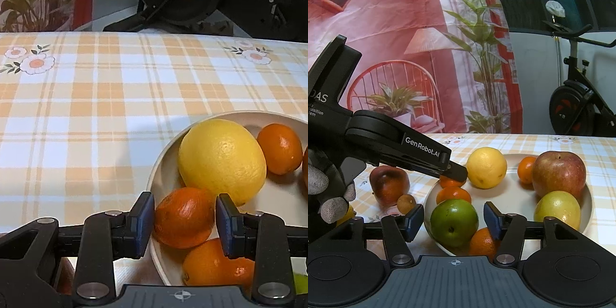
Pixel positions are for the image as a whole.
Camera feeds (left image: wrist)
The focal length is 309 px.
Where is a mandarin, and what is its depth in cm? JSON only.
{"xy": [184, 218], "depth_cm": 15.4}
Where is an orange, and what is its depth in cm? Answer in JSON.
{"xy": [216, 264], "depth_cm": 14.5}
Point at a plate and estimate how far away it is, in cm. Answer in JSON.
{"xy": [159, 174], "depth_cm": 19.3}
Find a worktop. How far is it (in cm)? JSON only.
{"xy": [25, 129], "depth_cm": 22.9}
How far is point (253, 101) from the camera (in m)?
0.309
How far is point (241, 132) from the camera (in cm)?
18.8
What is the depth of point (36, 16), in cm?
71.1
